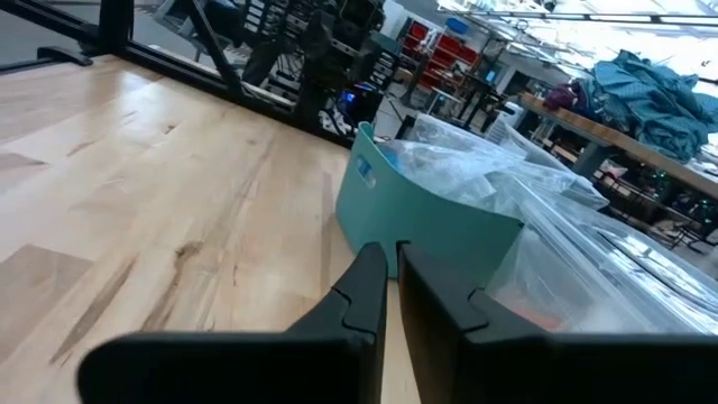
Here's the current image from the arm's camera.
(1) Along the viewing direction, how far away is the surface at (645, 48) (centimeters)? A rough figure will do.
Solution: 433 cm
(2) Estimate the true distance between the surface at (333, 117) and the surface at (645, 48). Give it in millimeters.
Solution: 5288 mm
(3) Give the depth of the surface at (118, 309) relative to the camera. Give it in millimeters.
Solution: 240 mm
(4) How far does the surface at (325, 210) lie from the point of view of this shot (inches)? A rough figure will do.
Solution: 19 in
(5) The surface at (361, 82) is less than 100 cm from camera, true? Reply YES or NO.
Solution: YES
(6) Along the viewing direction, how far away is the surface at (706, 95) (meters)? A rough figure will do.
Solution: 1.56 m
